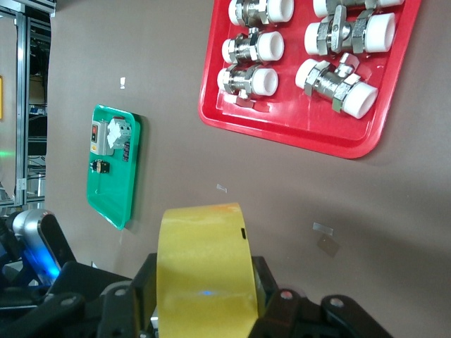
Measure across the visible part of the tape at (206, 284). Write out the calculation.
True size ≈ 4.8 cm
Edges: (157, 274), (252, 269)
Size in pixels = √((252 − 157)² + (274 − 269)²) = 95 px
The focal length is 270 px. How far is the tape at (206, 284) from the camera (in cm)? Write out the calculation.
Distance from the camera = focal length × true size / size in pixels = 270 × 4.8 / 95 = 13.6 cm
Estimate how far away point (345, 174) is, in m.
0.38
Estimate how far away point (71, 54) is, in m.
1.04
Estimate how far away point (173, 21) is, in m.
0.62
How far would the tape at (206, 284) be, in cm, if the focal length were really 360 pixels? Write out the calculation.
Distance from the camera = focal length × true size / size in pixels = 360 × 4.8 / 95 = 18.2 cm
